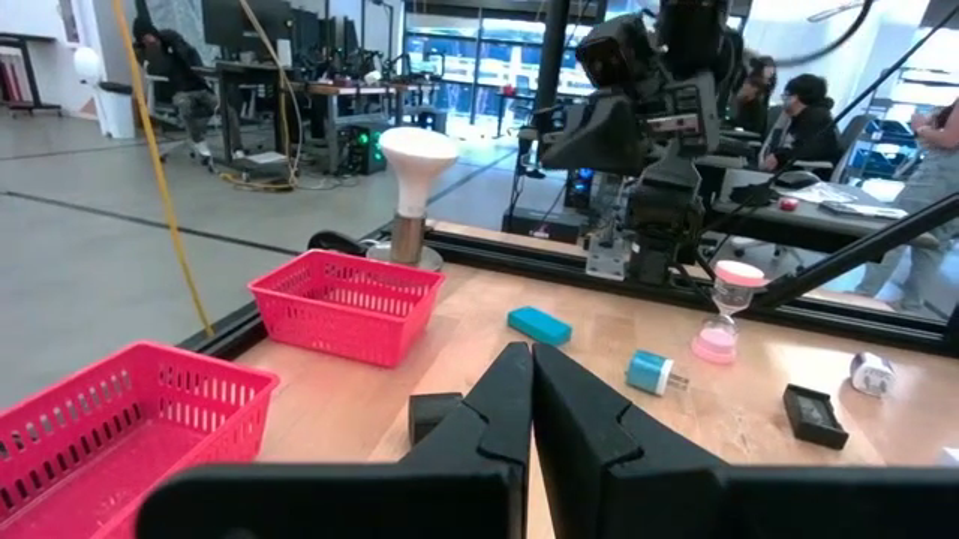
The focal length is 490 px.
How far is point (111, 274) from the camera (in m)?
2.31
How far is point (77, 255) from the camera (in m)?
2.46
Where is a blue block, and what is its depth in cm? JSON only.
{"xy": [531, 321], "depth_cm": 50.5}
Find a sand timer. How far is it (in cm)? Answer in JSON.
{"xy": [740, 279], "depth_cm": 46.2}
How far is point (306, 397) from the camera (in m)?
0.38
